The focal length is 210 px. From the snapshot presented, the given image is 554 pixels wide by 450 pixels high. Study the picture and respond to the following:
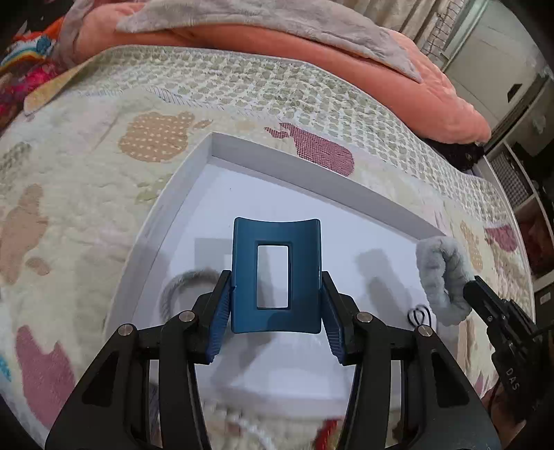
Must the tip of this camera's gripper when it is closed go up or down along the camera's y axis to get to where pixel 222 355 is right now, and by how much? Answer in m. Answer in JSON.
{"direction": "down", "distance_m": 0.061}

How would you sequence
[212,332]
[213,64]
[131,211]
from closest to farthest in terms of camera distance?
[212,332]
[131,211]
[213,64]

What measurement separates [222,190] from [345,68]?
0.374 m

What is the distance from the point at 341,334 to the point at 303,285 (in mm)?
41

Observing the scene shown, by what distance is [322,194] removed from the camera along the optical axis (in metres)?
0.229

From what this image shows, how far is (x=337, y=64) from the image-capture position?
326 mm

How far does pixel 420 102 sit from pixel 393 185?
0.292 m

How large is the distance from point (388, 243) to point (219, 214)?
0.192m

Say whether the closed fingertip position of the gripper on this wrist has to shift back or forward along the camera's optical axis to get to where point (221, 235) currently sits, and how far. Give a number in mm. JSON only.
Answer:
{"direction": "forward", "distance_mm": 48}

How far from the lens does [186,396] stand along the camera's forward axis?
4.1 cm

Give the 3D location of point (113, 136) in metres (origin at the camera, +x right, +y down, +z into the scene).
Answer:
(-0.208, -0.116, 0.198)

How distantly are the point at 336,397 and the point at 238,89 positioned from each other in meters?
0.444

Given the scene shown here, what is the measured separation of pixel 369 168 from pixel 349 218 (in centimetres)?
12.2

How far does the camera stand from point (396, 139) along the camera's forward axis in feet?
1.190

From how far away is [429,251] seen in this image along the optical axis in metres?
0.139

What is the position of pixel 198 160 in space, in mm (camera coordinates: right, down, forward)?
(-72, -64, 188)

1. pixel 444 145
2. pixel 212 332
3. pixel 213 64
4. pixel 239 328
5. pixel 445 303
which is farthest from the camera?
pixel 444 145

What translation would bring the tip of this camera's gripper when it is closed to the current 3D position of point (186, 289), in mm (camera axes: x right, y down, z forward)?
(-67, 13, 18)

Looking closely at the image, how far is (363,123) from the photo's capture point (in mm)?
361

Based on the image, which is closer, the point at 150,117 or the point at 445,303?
the point at 445,303

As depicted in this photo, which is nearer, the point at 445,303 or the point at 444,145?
the point at 445,303

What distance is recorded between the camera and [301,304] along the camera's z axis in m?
0.106

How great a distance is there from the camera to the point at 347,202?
0.754ft

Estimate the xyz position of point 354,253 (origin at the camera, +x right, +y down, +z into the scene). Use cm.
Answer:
(8.3, 2.8, 20.8)

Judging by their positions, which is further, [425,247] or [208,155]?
[208,155]

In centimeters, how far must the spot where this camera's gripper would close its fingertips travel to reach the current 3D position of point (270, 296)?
4.1

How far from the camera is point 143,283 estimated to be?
0.139 m
